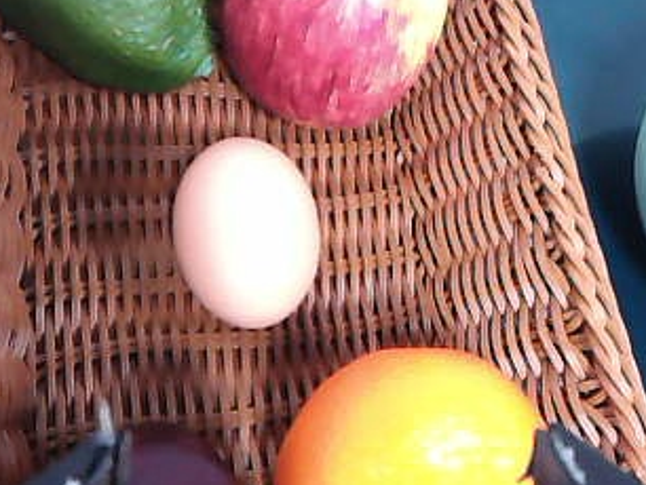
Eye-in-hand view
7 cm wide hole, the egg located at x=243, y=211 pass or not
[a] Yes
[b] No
[a]
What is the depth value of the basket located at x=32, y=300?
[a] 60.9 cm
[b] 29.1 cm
[b]
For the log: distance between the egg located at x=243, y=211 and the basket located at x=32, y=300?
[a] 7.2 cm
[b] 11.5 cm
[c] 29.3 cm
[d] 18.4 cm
[a]
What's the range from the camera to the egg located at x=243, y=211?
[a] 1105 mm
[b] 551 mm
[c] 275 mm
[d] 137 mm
[c]
